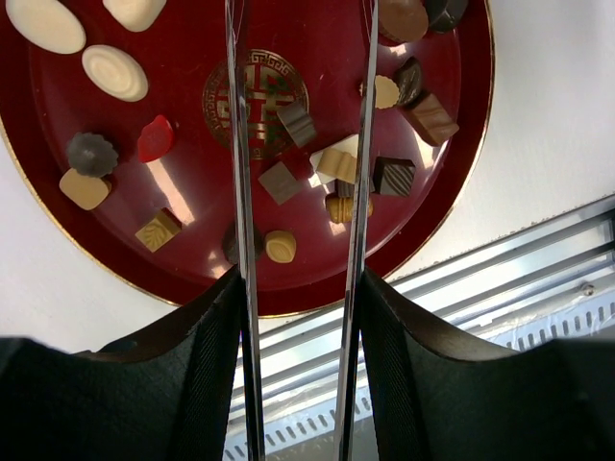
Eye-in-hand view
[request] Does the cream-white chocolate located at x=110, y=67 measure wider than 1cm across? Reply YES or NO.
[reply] YES.
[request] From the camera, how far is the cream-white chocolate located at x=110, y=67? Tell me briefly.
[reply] Somewhere near 22.2cm.
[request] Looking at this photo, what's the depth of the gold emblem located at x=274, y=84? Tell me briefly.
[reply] The camera is 24.6cm from the gold emblem located at x=274, y=84.
